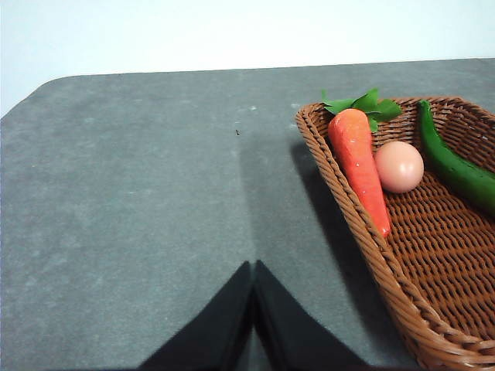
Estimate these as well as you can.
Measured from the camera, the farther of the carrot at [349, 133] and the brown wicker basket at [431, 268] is the carrot.
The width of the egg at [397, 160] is 43 mm.
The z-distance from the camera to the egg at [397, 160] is 320 mm.
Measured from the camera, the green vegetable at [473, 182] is 308 mm away.
